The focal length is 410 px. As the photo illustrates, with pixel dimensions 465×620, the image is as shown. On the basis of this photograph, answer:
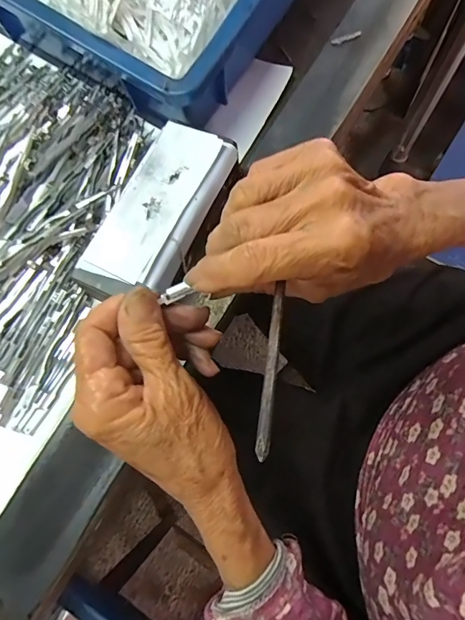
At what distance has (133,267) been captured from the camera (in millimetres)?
290

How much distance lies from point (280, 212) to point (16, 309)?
0.770ft

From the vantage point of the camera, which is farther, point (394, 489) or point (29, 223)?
point (29, 223)

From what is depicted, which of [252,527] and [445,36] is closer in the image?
[252,527]

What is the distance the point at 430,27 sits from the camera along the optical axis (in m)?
0.97

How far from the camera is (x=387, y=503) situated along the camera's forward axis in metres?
0.28

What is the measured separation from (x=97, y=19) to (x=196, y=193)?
0.577ft

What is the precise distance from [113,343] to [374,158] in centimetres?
117.6

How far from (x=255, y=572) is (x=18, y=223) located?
0.28 meters

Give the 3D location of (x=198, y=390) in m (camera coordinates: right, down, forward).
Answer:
(-0.016, 0.038, 0.191)

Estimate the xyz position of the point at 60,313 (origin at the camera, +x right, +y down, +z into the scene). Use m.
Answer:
(-0.130, 0.003, 0.317)

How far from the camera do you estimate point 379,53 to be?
15.22 inches

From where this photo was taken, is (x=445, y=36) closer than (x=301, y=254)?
No

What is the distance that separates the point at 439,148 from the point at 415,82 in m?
0.19

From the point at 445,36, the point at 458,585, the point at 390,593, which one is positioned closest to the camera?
the point at 458,585

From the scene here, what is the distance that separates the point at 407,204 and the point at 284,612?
0.22 meters

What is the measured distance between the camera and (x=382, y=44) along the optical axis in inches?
15.32

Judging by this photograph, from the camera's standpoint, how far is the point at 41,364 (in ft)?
1.01

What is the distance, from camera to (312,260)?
172mm

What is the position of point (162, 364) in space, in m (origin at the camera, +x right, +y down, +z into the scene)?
(-0.032, 0.026, 0.189)

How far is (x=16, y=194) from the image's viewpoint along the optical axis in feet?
1.06

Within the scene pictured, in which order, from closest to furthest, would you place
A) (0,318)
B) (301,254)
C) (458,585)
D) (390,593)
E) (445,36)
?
(301,254) < (458,585) < (390,593) < (0,318) < (445,36)

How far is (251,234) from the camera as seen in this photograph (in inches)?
7.19
